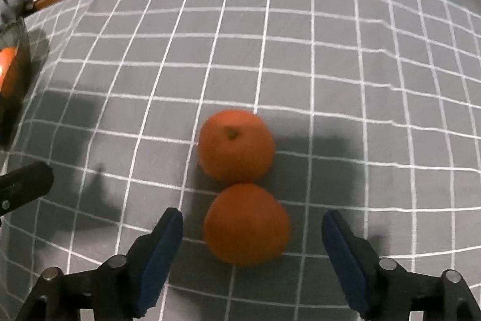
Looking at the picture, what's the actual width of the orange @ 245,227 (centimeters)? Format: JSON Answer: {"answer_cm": 4.2}
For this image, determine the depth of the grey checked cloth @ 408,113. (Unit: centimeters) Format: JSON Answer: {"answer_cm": 16.6}
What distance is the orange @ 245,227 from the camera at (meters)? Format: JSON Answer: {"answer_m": 0.109}
